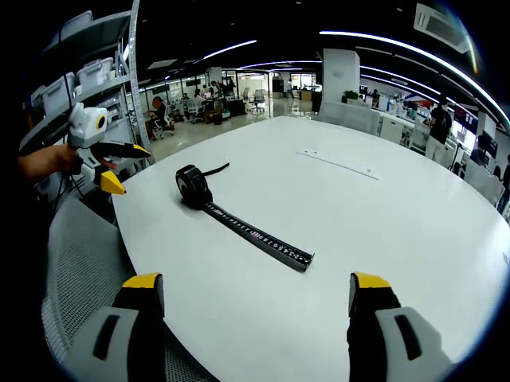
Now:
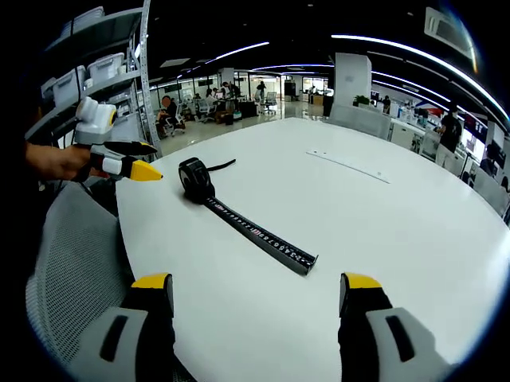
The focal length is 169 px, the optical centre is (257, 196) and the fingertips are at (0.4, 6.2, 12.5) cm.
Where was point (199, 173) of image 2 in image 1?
[197, 180]
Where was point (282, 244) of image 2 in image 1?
[281, 245]
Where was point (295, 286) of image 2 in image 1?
[293, 284]
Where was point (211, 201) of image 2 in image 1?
[210, 207]
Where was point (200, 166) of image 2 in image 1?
[197, 173]
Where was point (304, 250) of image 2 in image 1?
[301, 249]
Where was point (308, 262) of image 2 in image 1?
[305, 260]
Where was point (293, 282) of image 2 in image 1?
[291, 280]
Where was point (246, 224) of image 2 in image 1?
[245, 227]
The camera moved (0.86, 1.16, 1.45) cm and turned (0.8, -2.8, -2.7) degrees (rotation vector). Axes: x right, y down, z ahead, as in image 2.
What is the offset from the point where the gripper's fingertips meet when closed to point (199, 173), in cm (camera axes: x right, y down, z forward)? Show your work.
In image 1: (197, 180)
Lens distortion: small
Without the rotation = (197, 180) rotated by (-0.8, 2.8, 2.7) degrees = (207, 180)
Disparity in x = 207 - 199 = 8 px, too small to triangulate
Depth by eye ≈ 31.8 cm
Right of the camera ≈ -11.5 cm
Down from the camera ≈ -4.7 cm
From the fingertips = (right, down, depth) - fingertips = (-11.5, -4.7, 31.8) - (0.4, 6.2, 12.5) = (-11.9, -10.9, 19.3) cm
Between the fingers? no
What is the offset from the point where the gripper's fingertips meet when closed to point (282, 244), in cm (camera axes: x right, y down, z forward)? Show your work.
In image 1: (281, 245)
Lens distortion: small
Without the rotation = (281, 245) rotated by (-0.8, 2.8, 2.7) degrees = (287, 249)
Disparity in x = 287 - 282 = 5 px, too small to triangulate
Depth by eye ≈ 23.8 cm
Right of the camera ≈ 3.6 cm
Down from the camera ≈ 7.0 cm
From the fingertips = (right, down, depth) - fingertips = (3.6, 7.0, 23.8) - (0.4, 6.2, 12.5) = (3.2, 0.8, 11.3) cm
Between the fingers? no
